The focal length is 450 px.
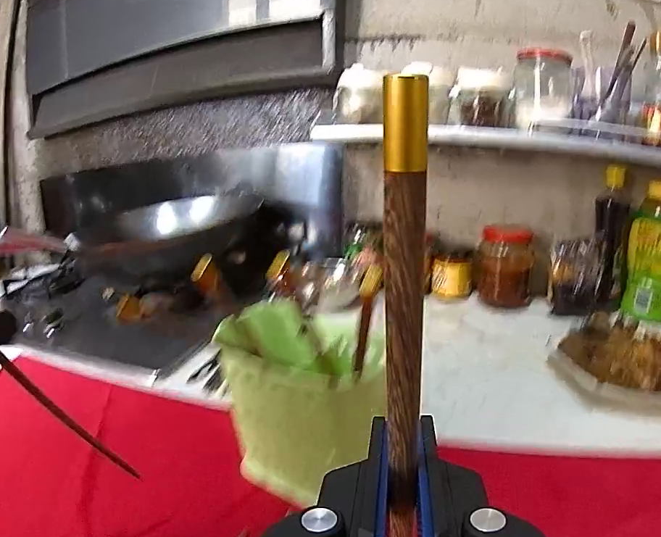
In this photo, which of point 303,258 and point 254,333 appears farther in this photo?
point 303,258

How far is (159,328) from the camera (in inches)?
26.16

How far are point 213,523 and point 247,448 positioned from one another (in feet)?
0.248

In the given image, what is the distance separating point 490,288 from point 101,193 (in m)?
0.936

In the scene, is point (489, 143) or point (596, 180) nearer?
point (489, 143)

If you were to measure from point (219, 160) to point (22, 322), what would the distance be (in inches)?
20.31

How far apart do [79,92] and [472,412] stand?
3.612 feet

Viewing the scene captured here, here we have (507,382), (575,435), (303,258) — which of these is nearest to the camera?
(575,435)

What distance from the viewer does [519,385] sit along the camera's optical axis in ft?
1.570

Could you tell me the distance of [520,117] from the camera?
592 millimetres

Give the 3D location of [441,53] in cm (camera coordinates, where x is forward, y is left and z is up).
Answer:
(68.6, -17.4, 37.2)

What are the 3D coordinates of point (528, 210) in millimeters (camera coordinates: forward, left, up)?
(711, -336, 107)

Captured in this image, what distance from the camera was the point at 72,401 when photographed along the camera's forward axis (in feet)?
1.583

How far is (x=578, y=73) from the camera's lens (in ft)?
1.782

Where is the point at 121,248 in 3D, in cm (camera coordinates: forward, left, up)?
(57.8, 29.4, 3.4)

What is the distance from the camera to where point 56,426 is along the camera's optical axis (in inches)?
16.98

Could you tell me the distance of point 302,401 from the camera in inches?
11.55

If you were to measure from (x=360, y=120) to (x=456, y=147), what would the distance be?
17.6 cm

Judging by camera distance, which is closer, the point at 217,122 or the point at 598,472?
the point at 598,472

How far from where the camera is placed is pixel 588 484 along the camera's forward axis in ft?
1.005

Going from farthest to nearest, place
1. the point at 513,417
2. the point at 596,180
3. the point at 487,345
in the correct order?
the point at 596,180, the point at 487,345, the point at 513,417

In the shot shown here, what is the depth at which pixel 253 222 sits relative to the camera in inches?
28.81

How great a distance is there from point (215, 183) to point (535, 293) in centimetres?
66.7
